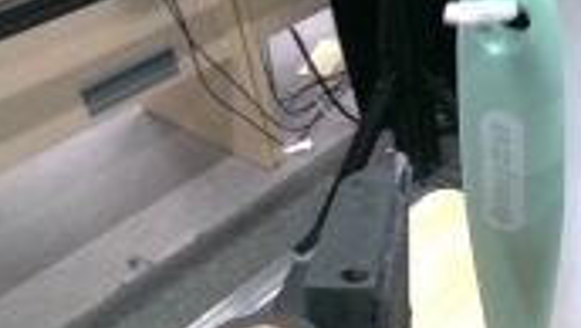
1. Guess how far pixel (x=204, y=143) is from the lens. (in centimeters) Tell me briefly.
In this image, the depth of pixel (x=204, y=143) is roughly 209.6 centimeters.
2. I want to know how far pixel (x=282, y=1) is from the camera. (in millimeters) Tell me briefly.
The distance from the camera to pixel (x=282, y=1) is 1776 millimeters.
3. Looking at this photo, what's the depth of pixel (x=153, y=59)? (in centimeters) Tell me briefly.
Pixel (x=153, y=59) lies at roughly 161.9 centimeters from the camera.
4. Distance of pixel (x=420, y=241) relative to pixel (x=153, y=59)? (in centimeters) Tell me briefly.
The distance from pixel (x=153, y=59) to pixel (x=420, y=241) is 105.8 centimeters.
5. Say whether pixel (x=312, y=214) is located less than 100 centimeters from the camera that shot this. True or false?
false
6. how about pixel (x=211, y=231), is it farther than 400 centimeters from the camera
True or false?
false
